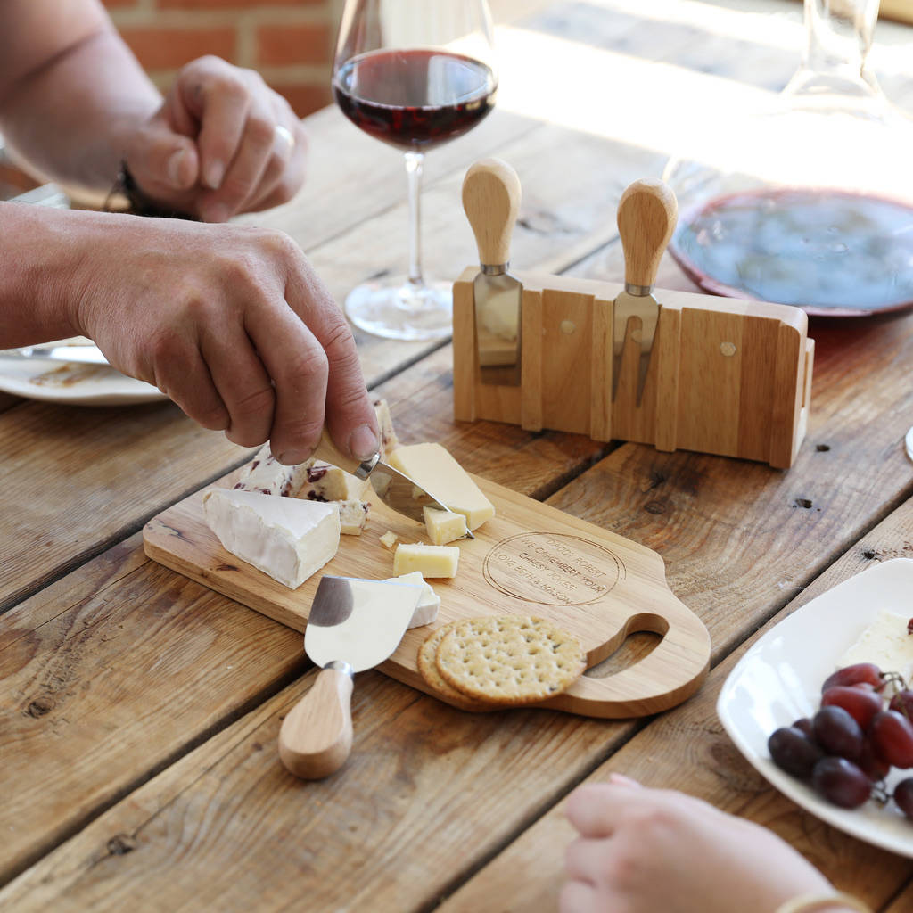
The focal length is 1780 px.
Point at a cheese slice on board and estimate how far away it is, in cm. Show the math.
Location: (274, 532)
Edges: (202, 508), (336, 550)
Apparent span = √((336 - 202)² + (550 - 508)²) = 140 px
True span ≈ 6.3 cm
Distance = focal length × true span / apparent span = 1780 × 6.3 / 140 = 80.1 cm
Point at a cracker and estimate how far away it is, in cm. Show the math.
Location: (509, 659)
Edges: (434, 655), (584, 661)
Apparent span = √((584 - 434)² + (661 - 655)²) = 150 px
True span ≈ 6.3 cm
Distance = focal length × true span / apparent span = 1780 × 6.3 / 150 = 74.8 cm
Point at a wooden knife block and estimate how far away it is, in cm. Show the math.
Location: (686, 375)
Edges: (456, 350), (809, 389)
Apparent span = √((809 - 456)² + (389 - 350)²) = 355 px
True span ≈ 17.7 cm
Distance = focal length × true span / apparent span = 1780 × 17.7 / 355 = 88.7 cm
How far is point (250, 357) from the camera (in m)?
0.784
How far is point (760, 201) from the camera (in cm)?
99.0
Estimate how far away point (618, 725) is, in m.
0.739
